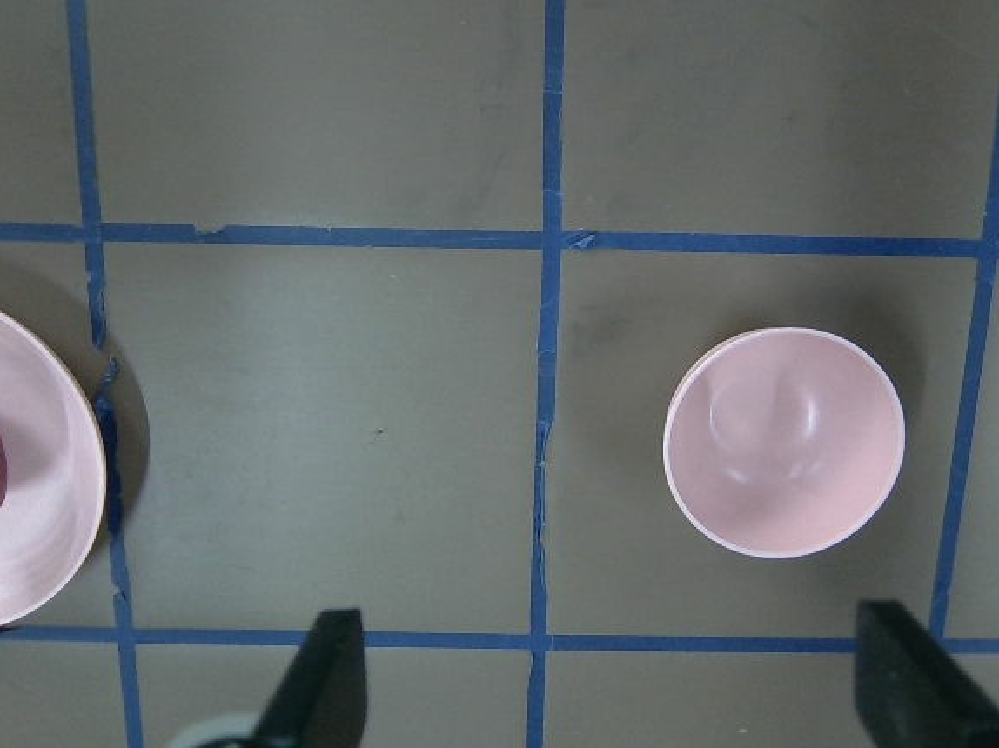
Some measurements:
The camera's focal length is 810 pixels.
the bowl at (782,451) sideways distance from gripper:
right: 12cm
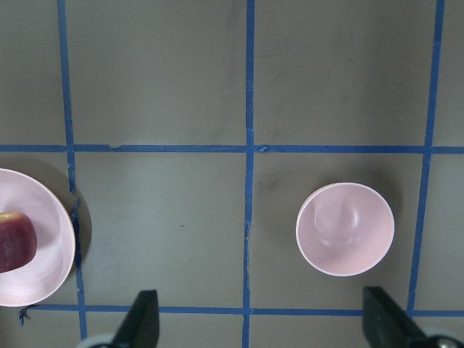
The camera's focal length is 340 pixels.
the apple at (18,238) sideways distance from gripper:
left: 29cm
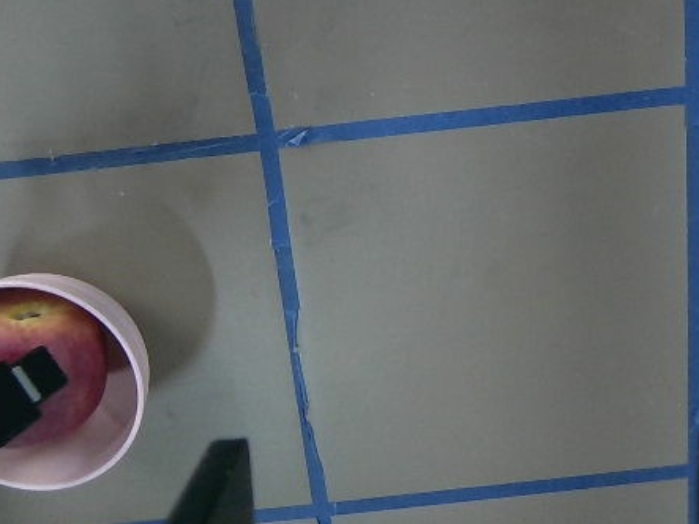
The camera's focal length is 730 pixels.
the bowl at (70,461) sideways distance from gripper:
left: 21cm
